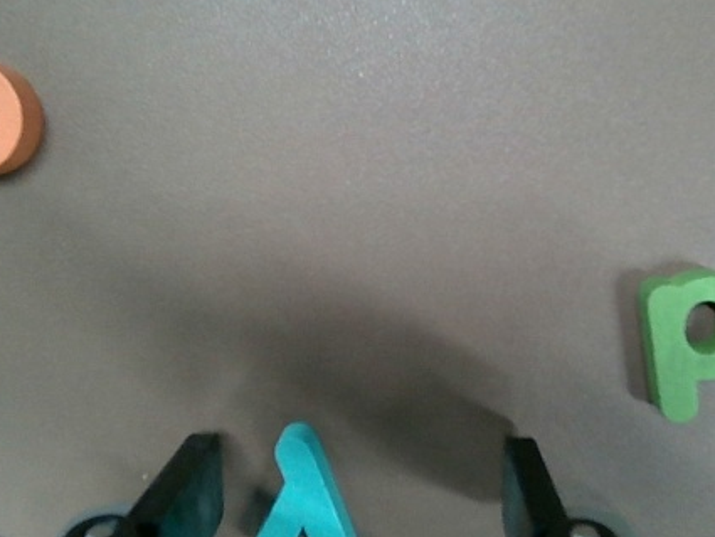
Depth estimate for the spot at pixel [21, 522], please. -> The distance from the camera to the spot at pixel [21, 522] is 0.17 meters.
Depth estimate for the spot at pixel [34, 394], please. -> The distance from the camera to the spot at pixel [34, 394] is 0.16 meters.
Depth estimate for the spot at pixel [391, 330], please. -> The distance from the camera to the spot at pixel [391, 330] is 0.15 meters.
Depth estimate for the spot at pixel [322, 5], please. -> The distance from the camera to the spot at pixel [322, 5] is 0.14 meters.
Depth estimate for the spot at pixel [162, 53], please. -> The distance from the camera to the spot at pixel [162, 53] is 0.15 meters.
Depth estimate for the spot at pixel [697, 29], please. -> The distance from the camera to the spot at pixel [697, 29] is 0.13 meters.
